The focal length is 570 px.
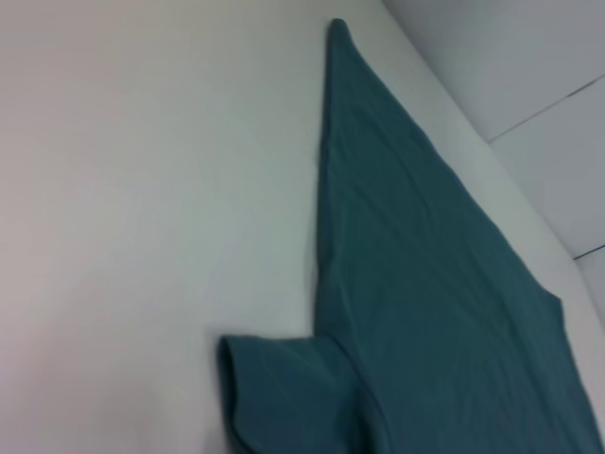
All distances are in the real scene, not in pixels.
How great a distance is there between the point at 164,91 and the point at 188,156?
0.132 feet

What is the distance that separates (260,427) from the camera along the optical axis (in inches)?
9.43

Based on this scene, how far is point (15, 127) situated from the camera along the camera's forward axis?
0.213m

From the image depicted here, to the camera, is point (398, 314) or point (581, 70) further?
point (581, 70)

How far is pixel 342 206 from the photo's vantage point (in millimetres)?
406

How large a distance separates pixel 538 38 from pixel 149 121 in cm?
80.1

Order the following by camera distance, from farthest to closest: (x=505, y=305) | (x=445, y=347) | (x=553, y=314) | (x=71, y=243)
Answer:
1. (x=553, y=314)
2. (x=505, y=305)
3. (x=445, y=347)
4. (x=71, y=243)

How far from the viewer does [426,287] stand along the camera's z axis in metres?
0.472

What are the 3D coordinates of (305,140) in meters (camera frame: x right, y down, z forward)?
(0.007, -0.066, 0.420)

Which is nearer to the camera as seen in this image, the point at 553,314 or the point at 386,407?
the point at 386,407

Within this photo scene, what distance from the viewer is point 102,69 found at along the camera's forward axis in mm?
271

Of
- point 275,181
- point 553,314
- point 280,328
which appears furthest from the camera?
point 553,314

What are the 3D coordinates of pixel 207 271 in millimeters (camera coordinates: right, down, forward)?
(-40, 18, 260)

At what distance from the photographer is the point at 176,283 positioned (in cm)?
24.0

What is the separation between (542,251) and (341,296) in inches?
29.35

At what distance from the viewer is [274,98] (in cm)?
41.1

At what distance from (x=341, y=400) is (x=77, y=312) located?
5.85 inches

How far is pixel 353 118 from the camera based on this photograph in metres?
0.519

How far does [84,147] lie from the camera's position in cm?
23.7

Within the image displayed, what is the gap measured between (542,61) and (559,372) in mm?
512

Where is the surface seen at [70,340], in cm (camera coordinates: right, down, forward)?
(-7.3, 3.5, 18.9)

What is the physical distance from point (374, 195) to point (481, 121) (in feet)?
1.994

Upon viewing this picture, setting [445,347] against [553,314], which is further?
[553,314]
